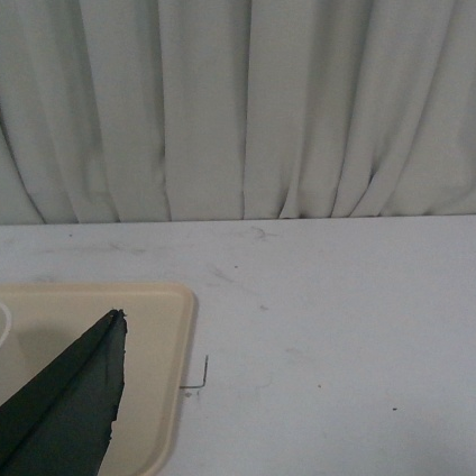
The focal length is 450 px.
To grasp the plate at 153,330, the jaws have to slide left.
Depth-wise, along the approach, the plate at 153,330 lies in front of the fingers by 0.257 meters.
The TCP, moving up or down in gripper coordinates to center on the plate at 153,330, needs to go 0.264 meters down.
